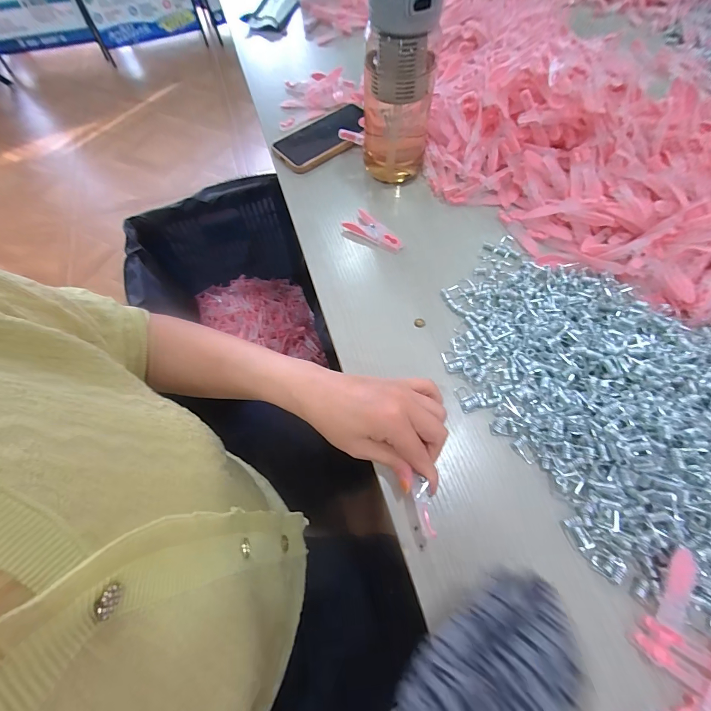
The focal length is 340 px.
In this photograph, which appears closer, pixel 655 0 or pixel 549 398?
pixel 549 398

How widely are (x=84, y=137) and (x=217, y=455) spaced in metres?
2.47

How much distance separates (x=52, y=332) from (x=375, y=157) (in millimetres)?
430

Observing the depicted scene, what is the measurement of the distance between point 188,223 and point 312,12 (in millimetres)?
617

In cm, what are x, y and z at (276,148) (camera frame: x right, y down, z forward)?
(-11.7, -30.6, 50.3)

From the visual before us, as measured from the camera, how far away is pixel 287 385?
0.29m

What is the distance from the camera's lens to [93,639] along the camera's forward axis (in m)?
0.15

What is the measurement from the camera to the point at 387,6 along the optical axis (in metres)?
0.31

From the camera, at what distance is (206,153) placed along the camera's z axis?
170.4 centimetres

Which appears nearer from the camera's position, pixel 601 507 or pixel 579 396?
pixel 601 507

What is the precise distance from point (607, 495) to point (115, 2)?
9.876ft

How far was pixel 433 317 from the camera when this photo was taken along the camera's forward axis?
37.2 centimetres

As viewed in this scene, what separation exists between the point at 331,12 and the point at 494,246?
61.5 cm

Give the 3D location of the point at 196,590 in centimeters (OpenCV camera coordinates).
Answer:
(-9.2, 13.7, 19.7)

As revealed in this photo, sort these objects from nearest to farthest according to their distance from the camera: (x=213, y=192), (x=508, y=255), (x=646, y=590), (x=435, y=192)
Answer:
(x=646, y=590) < (x=508, y=255) < (x=435, y=192) < (x=213, y=192)

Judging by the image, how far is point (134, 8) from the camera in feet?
6.16

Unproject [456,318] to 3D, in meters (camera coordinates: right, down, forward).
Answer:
(0.109, -0.040, 0.368)

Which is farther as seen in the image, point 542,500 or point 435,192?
point 435,192

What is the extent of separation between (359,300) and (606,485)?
28.5 cm

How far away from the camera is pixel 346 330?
0.37m

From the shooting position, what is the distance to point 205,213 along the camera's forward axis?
1005 mm

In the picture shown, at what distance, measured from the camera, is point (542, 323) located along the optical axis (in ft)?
1.13

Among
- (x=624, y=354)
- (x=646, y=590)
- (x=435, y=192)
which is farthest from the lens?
(x=435, y=192)
